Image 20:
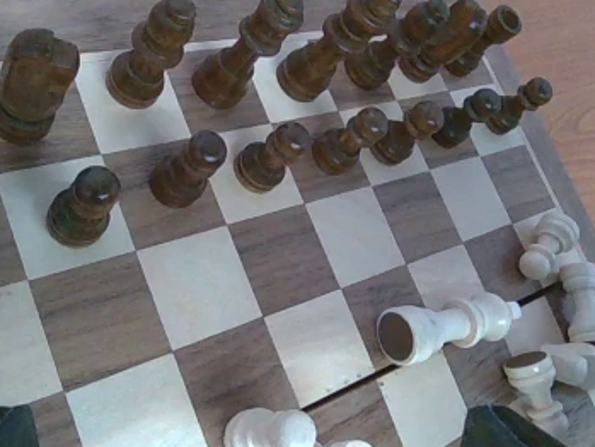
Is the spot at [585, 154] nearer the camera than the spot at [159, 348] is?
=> No
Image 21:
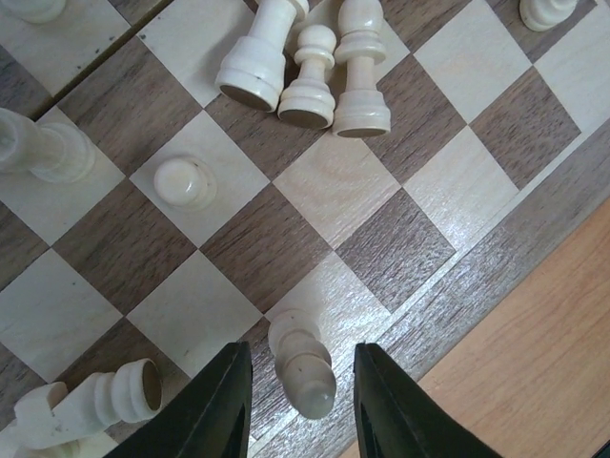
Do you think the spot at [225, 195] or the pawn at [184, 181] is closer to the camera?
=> The pawn at [184, 181]
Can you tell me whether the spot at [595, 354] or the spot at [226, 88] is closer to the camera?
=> The spot at [226, 88]
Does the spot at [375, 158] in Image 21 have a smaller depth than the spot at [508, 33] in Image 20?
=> Yes
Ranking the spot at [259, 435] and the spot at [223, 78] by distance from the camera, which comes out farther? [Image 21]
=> The spot at [259, 435]
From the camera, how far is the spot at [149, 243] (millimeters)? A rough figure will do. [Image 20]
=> ~186 millimetres
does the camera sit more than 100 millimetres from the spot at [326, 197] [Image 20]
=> Yes
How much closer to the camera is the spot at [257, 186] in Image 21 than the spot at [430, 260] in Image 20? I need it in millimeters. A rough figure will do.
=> 124 millimetres
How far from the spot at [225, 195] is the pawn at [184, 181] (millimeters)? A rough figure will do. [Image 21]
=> ~28 millimetres
